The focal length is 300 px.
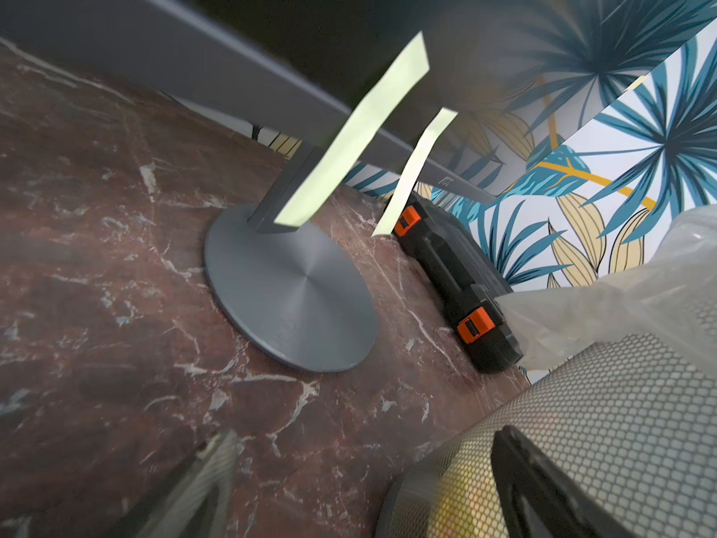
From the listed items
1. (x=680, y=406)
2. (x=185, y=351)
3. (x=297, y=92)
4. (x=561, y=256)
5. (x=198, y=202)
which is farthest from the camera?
(x=561, y=256)

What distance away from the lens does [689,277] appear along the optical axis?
12.1 cm

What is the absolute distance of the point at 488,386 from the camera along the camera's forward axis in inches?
18.88

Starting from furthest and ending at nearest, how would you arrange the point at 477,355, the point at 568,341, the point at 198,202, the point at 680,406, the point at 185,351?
the point at 477,355 > the point at 198,202 > the point at 185,351 > the point at 568,341 > the point at 680,406

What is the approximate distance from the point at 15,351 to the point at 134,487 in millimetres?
85

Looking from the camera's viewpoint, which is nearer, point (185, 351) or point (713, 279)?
point (713, 279)

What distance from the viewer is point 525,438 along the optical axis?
3.33 inches

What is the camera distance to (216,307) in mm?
241

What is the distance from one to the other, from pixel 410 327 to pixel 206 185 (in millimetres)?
305

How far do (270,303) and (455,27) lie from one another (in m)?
0.222

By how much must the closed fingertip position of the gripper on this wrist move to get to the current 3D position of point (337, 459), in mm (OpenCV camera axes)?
(-18, 85, 134)

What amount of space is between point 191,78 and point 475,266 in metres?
0.586

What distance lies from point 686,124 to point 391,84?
0.771 m

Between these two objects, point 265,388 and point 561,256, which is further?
point 561,256

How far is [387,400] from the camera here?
0.306 metres

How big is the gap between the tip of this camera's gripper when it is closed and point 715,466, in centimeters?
11.5

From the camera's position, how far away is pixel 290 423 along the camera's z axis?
222 mm

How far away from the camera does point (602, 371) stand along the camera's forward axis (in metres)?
0.149

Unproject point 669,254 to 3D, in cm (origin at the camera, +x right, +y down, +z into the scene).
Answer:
(14.5, -0.6, 13.7)

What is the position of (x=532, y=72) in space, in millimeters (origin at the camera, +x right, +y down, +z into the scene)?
(95, -101, 162)

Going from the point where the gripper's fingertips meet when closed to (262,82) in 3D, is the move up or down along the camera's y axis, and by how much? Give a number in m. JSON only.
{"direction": "up", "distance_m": 0.093}

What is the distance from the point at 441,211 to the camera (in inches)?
27.36

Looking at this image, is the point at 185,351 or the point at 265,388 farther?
the point at 265,388

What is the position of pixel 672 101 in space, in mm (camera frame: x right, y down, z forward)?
(603, -302, 564)

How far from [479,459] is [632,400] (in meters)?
0.090

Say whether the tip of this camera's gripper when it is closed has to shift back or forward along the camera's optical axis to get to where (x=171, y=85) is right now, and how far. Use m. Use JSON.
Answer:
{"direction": "back", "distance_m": 0.032}

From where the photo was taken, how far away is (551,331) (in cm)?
17.2
